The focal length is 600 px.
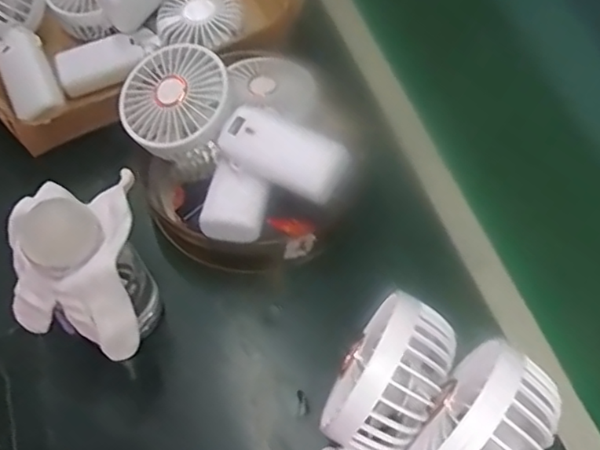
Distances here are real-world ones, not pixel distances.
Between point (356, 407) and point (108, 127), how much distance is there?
364mm

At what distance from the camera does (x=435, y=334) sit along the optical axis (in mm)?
322

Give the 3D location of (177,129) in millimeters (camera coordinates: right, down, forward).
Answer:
(-94, -73, 457)

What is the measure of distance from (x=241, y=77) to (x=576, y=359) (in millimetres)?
403

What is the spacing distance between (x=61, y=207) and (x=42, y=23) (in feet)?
1.048

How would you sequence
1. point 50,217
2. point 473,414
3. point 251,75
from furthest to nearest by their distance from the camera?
1. point 251,75
2. point 50,217
3. point 473,414

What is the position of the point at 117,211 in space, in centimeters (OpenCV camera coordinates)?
(-11.1, -0.8, 36.1)

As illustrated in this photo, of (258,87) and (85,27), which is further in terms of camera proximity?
(85,27)

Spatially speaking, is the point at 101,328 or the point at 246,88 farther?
the point at 246,88

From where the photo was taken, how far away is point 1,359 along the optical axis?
1.503ft

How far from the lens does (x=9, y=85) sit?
57.5cm

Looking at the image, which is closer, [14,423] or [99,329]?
[99,329]

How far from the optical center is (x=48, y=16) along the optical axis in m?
0.583

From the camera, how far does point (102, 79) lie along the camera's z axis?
55.7 cm

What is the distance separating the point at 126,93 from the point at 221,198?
0.114 m

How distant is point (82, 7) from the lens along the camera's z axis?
581 millimetres

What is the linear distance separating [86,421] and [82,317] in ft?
0.410

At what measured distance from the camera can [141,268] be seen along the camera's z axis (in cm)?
42.4

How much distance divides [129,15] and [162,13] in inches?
1.29

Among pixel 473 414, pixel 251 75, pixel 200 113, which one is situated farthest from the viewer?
pixel 251 75

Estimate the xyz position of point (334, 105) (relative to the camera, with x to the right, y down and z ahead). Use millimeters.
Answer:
(29, -102, 511)

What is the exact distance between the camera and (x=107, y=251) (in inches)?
13.36

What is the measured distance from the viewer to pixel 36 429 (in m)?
0.439
